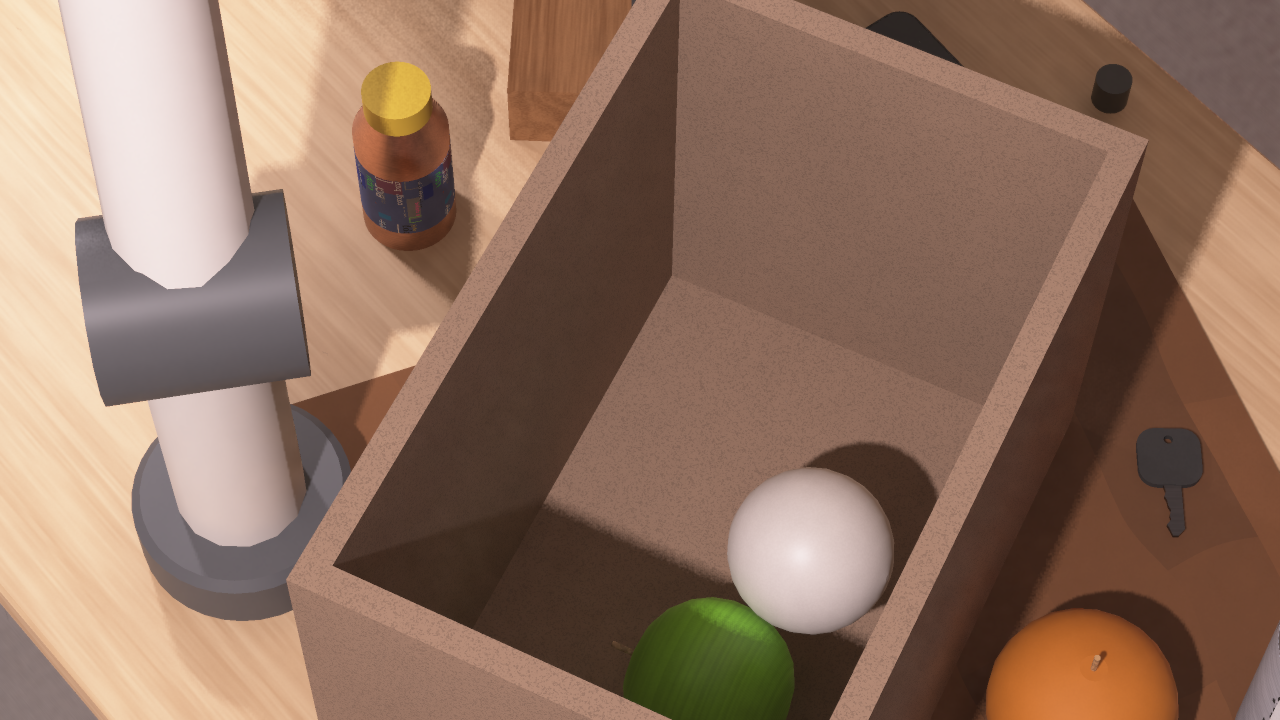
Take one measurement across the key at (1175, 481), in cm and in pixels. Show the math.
Actual size ≈ 2.3 cm
Edge pixels: (1146, 484), (1198, 480)
Size in pixels = √((1198 − 1146)² + (484 − 480)²) = 52 px
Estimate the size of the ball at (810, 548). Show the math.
Actual size ≈ 6.5 cm
Edge pixels: (810, 467), (810, 633)
Size in pixels = 633 − 467 = 166 px
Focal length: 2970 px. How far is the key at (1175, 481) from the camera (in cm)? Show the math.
Distance from the camera = focal length × actual size / size in pixels = 2970 × 2.3 / 52 = 131.4 cm
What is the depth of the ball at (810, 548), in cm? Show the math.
Distance from the camera = focal length × actual size / size in pixels = 2970 × 6.5 / 166 = 116.3 cm
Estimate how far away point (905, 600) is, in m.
1.015
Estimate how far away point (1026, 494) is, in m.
1.233
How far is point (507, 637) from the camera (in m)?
1.245
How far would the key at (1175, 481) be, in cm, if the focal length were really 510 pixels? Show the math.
Distance from the camera = focal length × actual size / size in pixels = 510 × 2.3 / 52 = 22.6 cm
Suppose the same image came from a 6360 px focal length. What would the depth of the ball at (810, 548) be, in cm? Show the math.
Distance from the camera = focal length × actual size / size in pixels = 6360 × 6.5 / 166 = 249.0 cm
